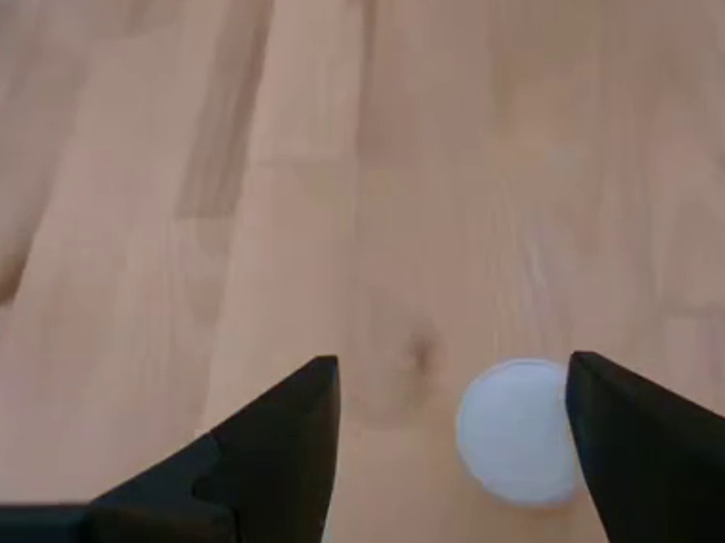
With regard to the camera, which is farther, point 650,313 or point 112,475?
point 112,475

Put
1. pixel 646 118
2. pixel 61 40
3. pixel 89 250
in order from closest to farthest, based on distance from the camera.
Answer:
pixel 646 118
pixel 89 250
pixel 61 40

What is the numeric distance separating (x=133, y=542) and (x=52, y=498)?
19.3 cm

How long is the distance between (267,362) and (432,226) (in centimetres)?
6.8

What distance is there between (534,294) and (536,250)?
0.014 m

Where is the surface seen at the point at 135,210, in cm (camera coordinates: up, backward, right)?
(2.4, -24.3, -8.8)

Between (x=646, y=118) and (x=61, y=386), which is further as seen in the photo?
(x=61, y=386)

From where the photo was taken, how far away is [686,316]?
162mm

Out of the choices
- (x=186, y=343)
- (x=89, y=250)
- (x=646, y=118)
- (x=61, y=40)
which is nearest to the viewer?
(x=646, y=118)

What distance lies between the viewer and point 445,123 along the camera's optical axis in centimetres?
21.2

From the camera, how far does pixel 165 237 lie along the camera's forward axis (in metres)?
0.233

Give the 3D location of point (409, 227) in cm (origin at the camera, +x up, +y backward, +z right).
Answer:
(1.4, -20.0, 1.6)

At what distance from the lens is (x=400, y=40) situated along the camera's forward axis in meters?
0.234

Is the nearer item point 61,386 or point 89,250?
point 61,386

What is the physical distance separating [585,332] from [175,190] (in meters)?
0.160

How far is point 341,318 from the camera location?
0.195 metres

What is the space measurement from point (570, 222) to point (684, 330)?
45mm

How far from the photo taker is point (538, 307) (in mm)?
176

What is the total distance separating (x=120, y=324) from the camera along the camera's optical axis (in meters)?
0.224

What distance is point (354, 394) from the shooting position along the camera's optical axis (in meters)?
0.184

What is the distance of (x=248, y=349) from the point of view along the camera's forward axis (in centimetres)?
20.2

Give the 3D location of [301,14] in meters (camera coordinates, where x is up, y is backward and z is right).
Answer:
(0.107, -0.257, -0.025)

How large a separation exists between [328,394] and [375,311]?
102 mm
